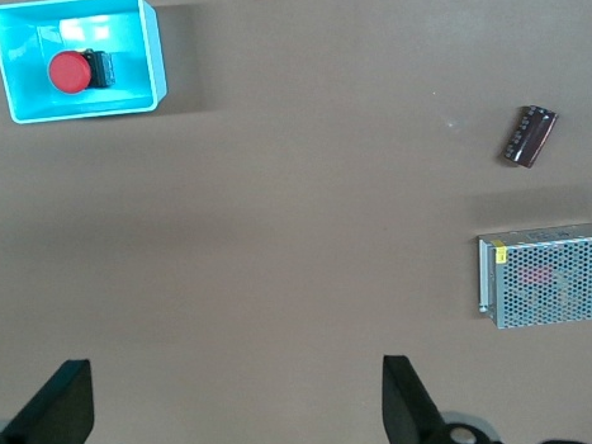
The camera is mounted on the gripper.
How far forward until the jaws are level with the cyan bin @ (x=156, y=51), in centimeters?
33.8 cm.
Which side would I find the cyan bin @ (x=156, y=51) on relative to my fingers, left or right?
Left.
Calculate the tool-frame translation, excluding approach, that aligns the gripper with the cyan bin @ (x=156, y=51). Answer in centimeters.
Left 10.4 cm, then up 16.4 cm.
